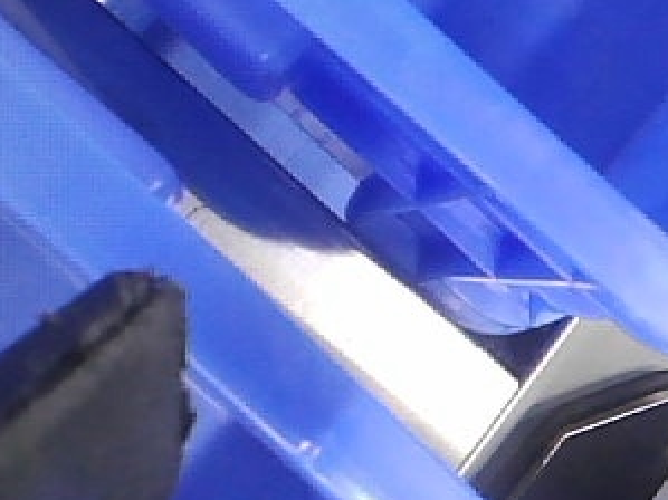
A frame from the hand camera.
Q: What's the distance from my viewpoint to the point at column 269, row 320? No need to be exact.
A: about 18cm
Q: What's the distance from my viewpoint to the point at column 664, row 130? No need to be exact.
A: about 35cm
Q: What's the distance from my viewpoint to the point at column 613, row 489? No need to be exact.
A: about 105cm
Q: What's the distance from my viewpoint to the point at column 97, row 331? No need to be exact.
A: about 10cm
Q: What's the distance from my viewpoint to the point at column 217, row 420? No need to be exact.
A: about 35cm
